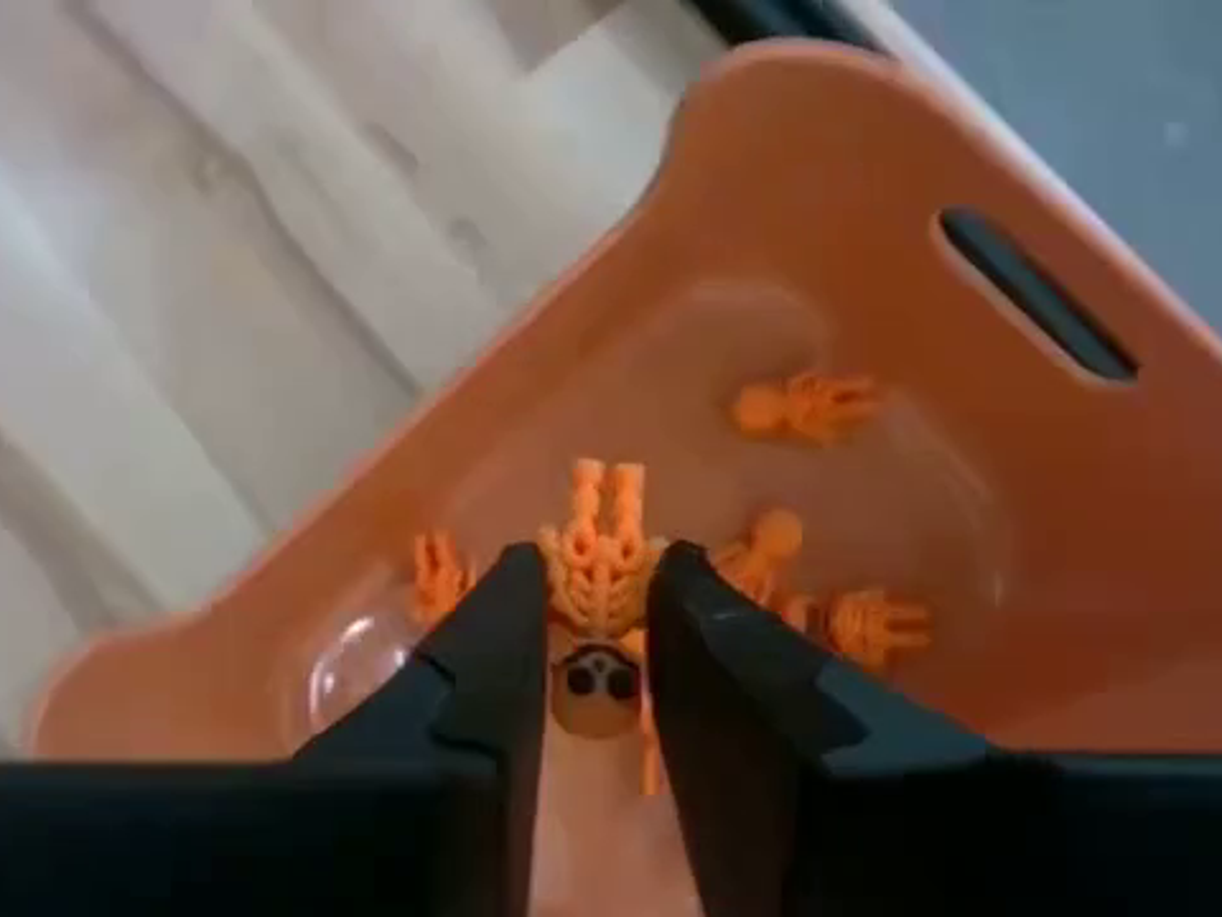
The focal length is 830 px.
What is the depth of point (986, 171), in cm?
14.5
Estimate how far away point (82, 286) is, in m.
0.24
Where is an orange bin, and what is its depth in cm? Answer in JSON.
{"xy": [1106, 513], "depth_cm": 16.6}
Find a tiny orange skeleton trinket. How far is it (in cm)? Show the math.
Location: (810, 408)
Opposite edges: (734, 401), (874, 414)
Size in pixels = √((874 - 734)² + (414 - 401)²) = 141 px
Real size ≈ 3.5 cm
Distance from the camera = focal length × real size / size in pixels = 830 × 3.5 / 141 = 20.6 cm
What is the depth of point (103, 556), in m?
0.23
